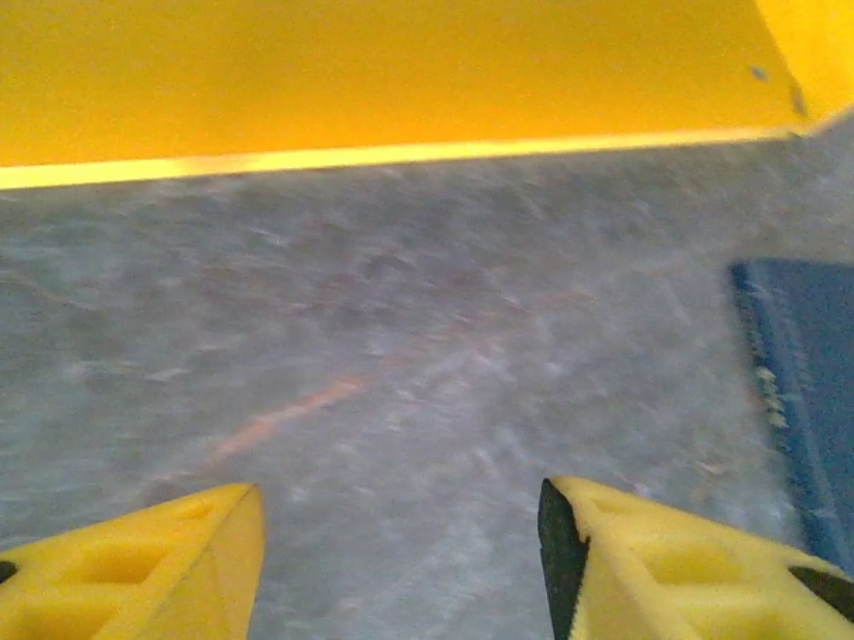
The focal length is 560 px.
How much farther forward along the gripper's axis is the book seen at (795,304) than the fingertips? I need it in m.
0.175 meters
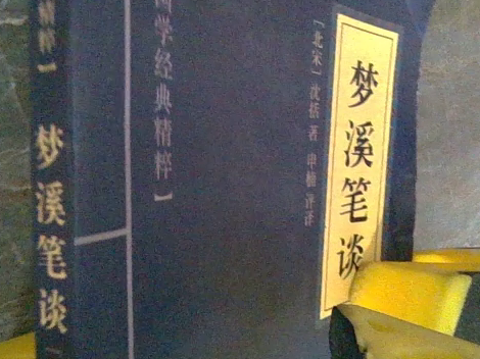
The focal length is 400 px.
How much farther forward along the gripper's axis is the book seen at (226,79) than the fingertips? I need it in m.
0.025 meters
